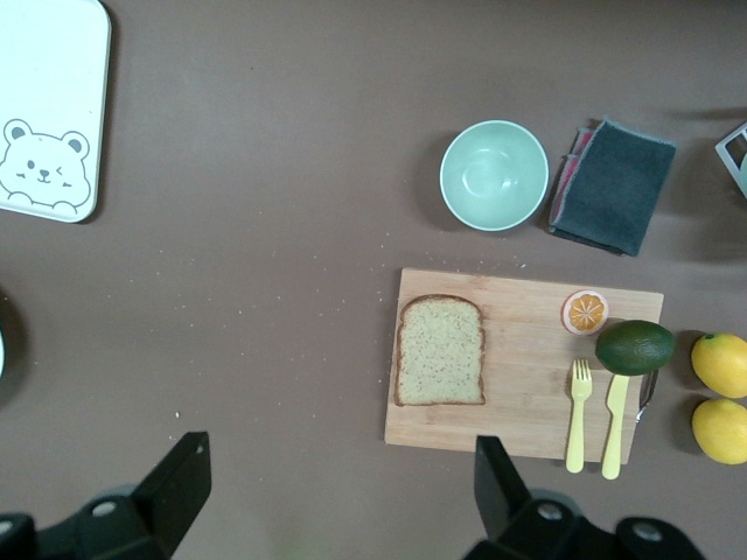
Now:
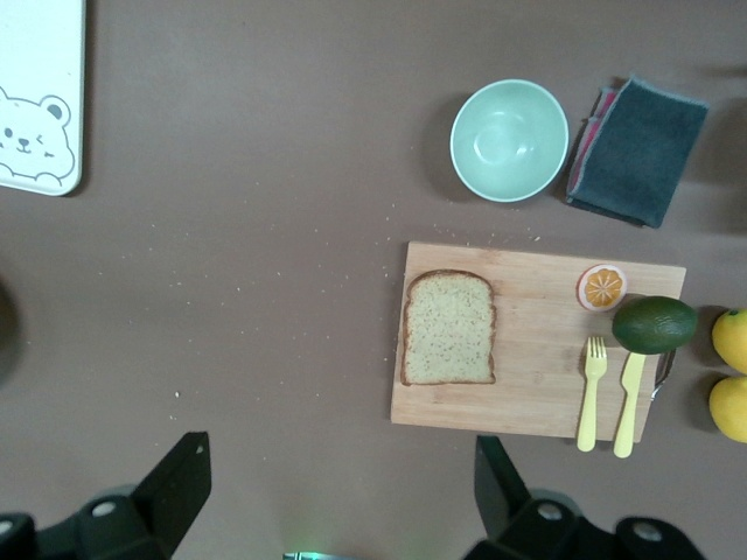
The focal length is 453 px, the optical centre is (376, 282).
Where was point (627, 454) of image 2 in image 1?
[615, 475]
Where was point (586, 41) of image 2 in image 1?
[563, 86]
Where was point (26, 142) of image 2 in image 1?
[46, 173]
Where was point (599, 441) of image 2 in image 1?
[587, 463]
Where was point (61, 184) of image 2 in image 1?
[76, 212]
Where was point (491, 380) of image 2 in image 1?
[481, 402]
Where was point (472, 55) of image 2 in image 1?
[460, 98]
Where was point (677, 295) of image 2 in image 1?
[656, 320]
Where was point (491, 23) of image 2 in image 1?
[477, 70]
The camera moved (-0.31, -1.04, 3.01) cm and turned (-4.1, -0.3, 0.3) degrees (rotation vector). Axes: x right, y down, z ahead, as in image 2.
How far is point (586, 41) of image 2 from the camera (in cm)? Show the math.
Same point in image 1: (563, 86)
Lens distortion: small
With the camera's turn undone = (563, 86) rotated by (4.1, 0.3, -0.3) degrees = (571, 45)
Parallax in x = 571 − 586 = -15 px
Pixels from centre = 571 − 376 = 195 px
Depth = (focal length × move right − pixels from centre × move ahead) ÷ parallax = (453 × (-0.31) − 195 × 3.01) ÷ (-15) = (-140.43 − 586.95) ÷ (-15) = -727.38 ÷ (-15) = 48.5 cm
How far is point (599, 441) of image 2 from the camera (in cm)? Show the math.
Same point in image 1: (587, 463)
Lens distortion: small
With the camera's turn undone = (587, 463) rotated by (4.1, 0.3, -0.3) degrees = (585, 426)
Parallax in y = 426 − 441 = -15 px
Pixels from centre = 426 − 282 = 144 px
Depth = (focal length × move down − pixels from centre × move ahead) ÷ parallax = (453 × (-1.04) − 144 × 3.01) ÷ (-15) = (-471.12 − 433.44) ÷ (-15) = -904.56 ÷ (-15) = 60.3 cm
